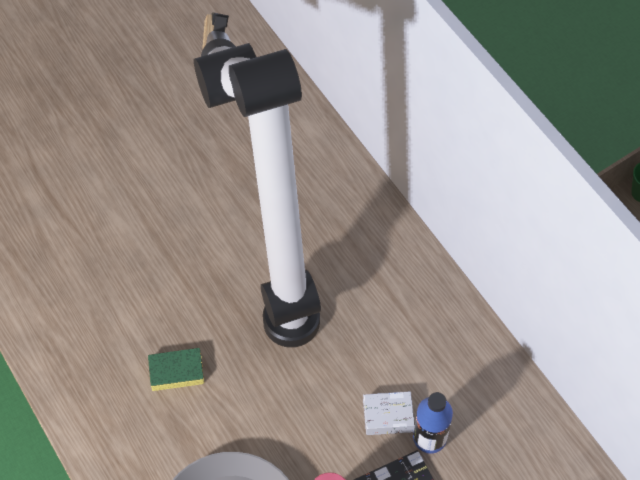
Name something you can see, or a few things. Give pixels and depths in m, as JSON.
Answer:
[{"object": "box", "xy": [388, 413], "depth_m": 2.168}]

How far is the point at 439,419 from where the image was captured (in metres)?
2.059

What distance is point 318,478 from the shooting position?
78.75 inches

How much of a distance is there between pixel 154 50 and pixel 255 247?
1.737ft

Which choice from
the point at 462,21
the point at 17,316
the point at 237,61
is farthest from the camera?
the point at 462,21

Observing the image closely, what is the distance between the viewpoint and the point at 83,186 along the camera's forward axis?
2447mm

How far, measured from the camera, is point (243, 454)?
2.113 m

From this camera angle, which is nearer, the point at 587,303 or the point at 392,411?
the point at 587,303

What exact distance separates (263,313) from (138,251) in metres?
0.285

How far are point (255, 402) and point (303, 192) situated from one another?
450mm

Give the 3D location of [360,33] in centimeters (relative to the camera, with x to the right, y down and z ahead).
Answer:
(7.2, -36.9, 224.7)

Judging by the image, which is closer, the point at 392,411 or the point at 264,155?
the point at 264,155

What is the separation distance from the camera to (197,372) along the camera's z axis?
2211 mm

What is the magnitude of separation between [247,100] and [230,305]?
0.627 m

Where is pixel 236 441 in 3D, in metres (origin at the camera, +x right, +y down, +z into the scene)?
(-0.144, 0.349, 2.173)

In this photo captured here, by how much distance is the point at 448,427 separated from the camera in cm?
209.2

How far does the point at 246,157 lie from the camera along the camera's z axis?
8.147 ft

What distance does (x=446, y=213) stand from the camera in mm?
2288
